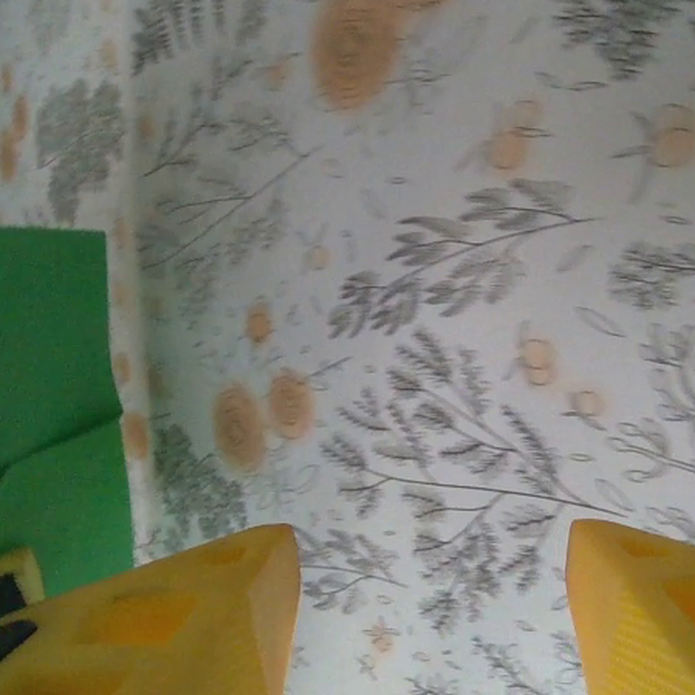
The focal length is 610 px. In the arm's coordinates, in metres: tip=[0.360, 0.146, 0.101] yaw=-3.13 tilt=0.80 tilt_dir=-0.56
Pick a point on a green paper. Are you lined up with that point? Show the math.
Green paper: at (61, 500)
Going straight down, the gripper lands at: (644, 445)
Error right in the image ≈ -0.250 m
Error up in the image ≈ -0.052 m
Image right, in the arm's axes = (cos(yaw), sin(yaw)) = (cos(-3.13), sin(-3.13)) = (-1.000, -0.012)
Image up, in the arm's axes = (-sin(yaw), cos(yaw)) = (0.012, -1.000)
Move = error right × image right + error up × image up = -0.250 × (-1.000, -0.012) + (-0.052) × (0.012, -1.000) = (0.249, 0.055) m
Goal = tip + move = (0.360, 0.146) + (0.249, 0.055) = (0.609, 0.201) m
Distance to move = √(0.249² + 0.055²) = 0.255 m
Lined up (within 0.02 m)? 0.255 ≥ 0.02, so no
